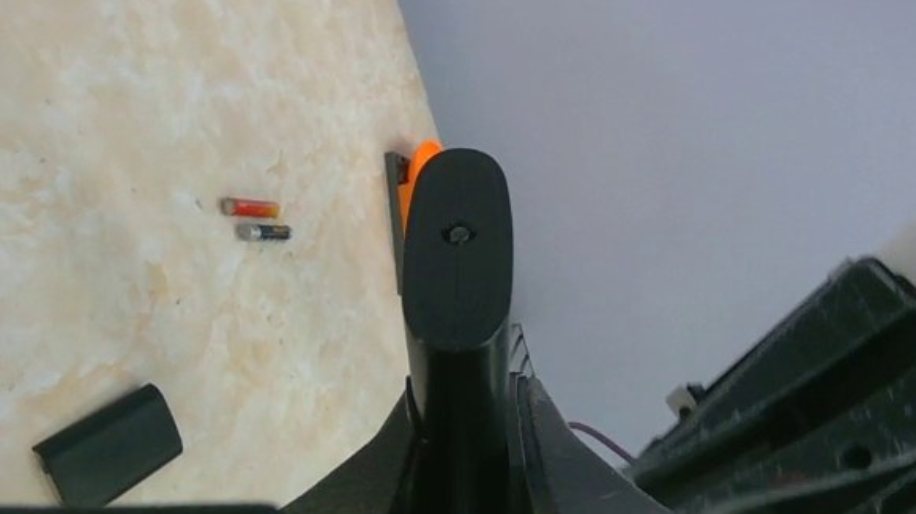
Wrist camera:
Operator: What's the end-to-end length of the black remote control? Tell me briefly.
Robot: Approximately 59 millimeters.
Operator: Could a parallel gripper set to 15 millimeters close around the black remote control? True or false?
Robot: False.
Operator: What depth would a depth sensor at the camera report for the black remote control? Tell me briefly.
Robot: Roughly 305 millimeters.
